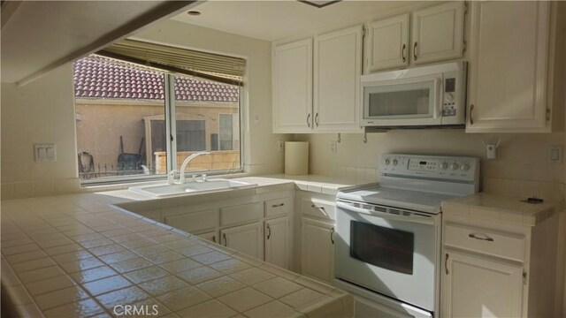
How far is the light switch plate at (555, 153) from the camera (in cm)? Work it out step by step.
Opposite edges: (555, 144), (555, 163)
True span ≈ 10.8 cm
Span in pixels = 163 − 144 = 19 px
Focal length ≈ 370 px
Distance = focal length × true span ÷ span in pixels = 370 × 10.8 ÷ 19 = 210.3 cm
